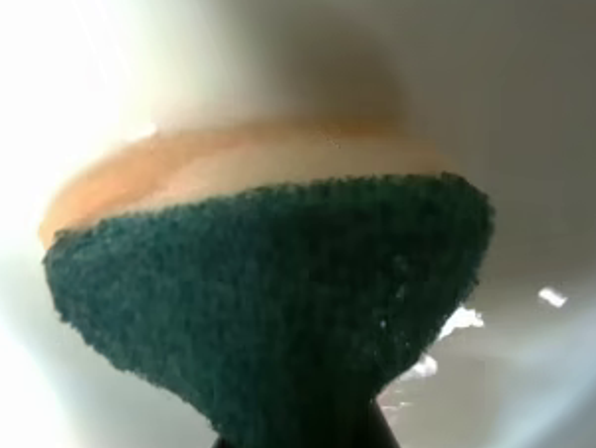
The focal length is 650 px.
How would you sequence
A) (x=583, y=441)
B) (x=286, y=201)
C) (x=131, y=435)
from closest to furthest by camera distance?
(x=286, y=201)
(x=131, y=435)
(x=583, y=441)

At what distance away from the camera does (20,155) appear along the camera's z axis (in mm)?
73

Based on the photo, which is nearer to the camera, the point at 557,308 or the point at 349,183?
the point at 349,183

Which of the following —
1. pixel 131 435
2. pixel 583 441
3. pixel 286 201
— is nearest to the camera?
pixel 286 201

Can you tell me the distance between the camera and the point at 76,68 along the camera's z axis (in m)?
0.070

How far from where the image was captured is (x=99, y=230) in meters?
0.073

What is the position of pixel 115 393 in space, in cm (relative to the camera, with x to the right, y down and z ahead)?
(-2.6, 2.4, 9.5)

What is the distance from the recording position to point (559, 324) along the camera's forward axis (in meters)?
0.111

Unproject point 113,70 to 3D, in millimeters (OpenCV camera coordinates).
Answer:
(-21, -17, 72)

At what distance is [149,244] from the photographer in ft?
0.233

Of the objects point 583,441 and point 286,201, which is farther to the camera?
point 583,441

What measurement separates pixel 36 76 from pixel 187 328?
0.032m

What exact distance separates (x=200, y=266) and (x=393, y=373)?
0.026 metres

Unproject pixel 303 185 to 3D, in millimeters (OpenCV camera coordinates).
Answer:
(1, -4, 69)

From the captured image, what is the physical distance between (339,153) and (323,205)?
0.037 feet

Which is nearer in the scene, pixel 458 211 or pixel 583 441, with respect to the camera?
pixel 458 211

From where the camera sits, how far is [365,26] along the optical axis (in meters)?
0.077

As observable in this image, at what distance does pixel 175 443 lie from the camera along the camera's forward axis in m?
0.101

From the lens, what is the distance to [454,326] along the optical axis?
108 mm

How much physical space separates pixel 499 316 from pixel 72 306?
6.9 centimetres

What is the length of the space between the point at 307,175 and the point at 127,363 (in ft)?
0.103

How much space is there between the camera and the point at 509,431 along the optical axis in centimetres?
12.0

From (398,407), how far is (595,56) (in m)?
0.066
